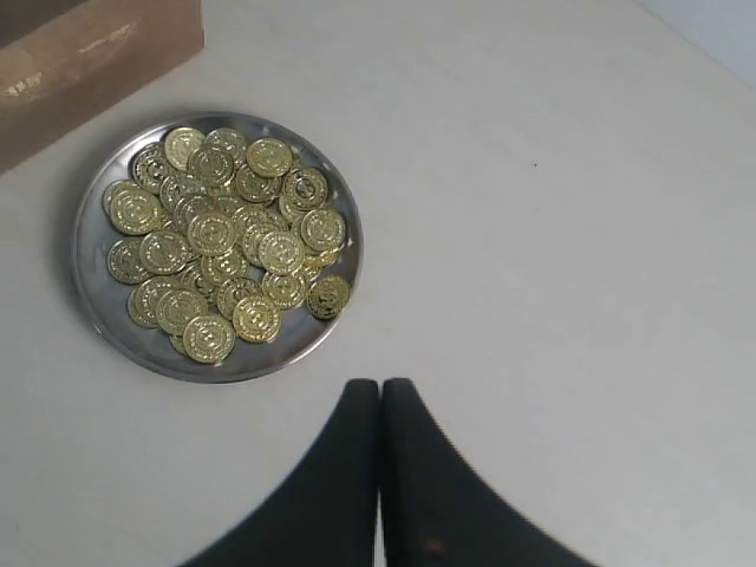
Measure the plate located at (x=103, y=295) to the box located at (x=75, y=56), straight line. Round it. about 6 inches
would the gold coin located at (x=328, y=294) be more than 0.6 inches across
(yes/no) yes
